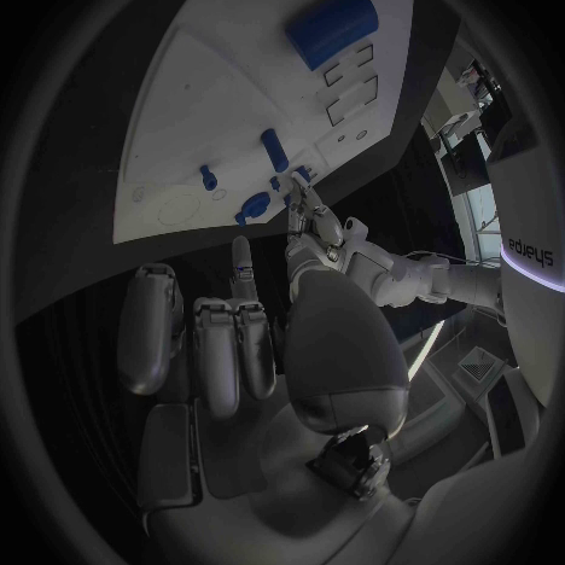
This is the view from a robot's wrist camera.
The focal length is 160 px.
The camera is separated from the spot at pixel (207,178) by 0.134 m.
In the real scene, the spot at pixel (207,178) and the spot at pixel (350,185) are separated by 0.576 m, point to point.
From the lens, the spot at pixel (239,109) is about 0.103 m away.
Relative to the camera, the spot at pixel (208,127) sits at a depth of 0.102 m.
From where the picture was taken, the spot at pixel (234,139) is about 0.130 m away.
In this image, the depth of the spot at pixel (221,124) is roughly 0.107 m.
Going straight from the spot at pixel (221,124) to the spot at pixel (205,208) covers 0.146 m.
The camera's distance to the spot at pixel (205,208) comes out to 0.234 m.
